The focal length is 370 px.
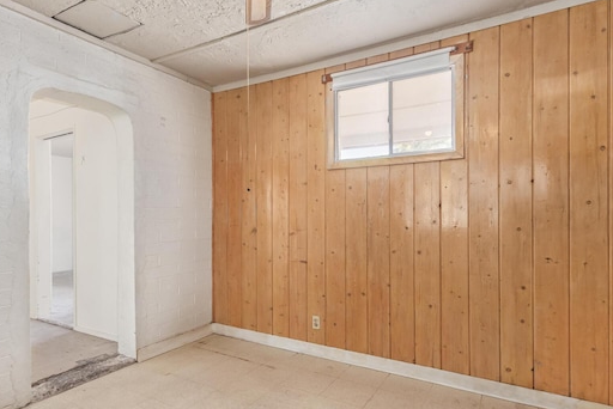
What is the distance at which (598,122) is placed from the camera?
7.77 ft

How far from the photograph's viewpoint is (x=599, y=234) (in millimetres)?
2353

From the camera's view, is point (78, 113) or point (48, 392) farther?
point (78, 113)

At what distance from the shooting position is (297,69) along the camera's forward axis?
336 centimetres

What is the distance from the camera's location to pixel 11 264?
213cm

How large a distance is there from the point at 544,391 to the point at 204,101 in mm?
3707

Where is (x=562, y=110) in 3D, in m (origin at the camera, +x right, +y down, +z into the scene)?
(1.60, -0.59, 2.45)

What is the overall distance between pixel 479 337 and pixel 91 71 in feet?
11.3

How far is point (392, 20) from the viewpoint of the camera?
8.57 ft

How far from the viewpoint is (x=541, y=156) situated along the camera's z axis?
8.18 ft

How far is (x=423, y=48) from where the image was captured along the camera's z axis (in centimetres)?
284

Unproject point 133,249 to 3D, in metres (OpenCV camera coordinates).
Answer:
(-1.47, 0.38, 2.99)

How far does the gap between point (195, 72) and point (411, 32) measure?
194 cm

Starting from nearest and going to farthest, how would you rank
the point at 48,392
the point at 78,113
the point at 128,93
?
the point at 48,392 → the point at 128,93 → the point at 78,113

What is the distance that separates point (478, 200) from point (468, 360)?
3.74ft

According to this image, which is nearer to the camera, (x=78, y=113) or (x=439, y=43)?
(x=439, y=43)

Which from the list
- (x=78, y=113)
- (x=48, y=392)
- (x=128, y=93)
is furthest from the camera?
(x=78, y=113)

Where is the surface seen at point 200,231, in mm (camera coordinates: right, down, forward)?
(-1100, 280, 3685)

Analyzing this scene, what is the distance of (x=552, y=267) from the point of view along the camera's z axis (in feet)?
8.07

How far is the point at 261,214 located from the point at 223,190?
55 centimetres

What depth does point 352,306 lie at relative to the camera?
307 cm

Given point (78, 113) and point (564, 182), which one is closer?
point (564, 182)

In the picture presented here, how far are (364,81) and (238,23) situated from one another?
42.7 inches
